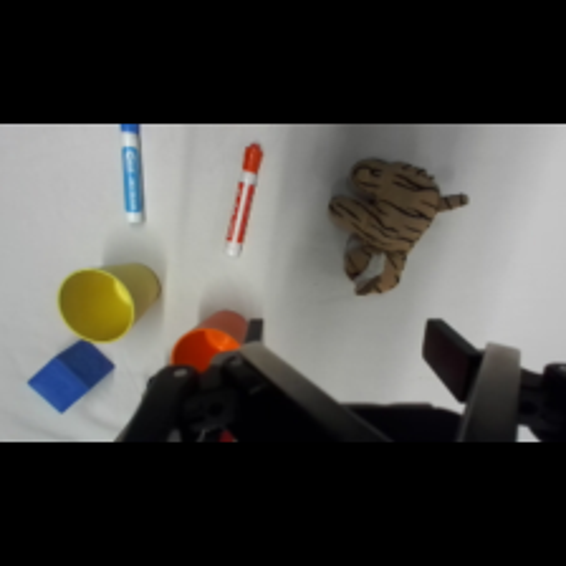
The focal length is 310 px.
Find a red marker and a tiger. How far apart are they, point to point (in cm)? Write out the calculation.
Red marker: at (243, 195), depth ≈ 33.2 cm
Tiger: at (382, 221), depth ≈ 28.8 cm
Offset in the image plane ≈ 14.2 cm
Depth offset = 33.2 − 28.8 = 4.4 cm
Distance = √(offset in the image plane² + depth offset²) = √(14.2² + 4.4²) = 14.9 cm
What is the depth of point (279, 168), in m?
0.337
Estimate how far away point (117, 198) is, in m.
0.357
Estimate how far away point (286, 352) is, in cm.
39.3
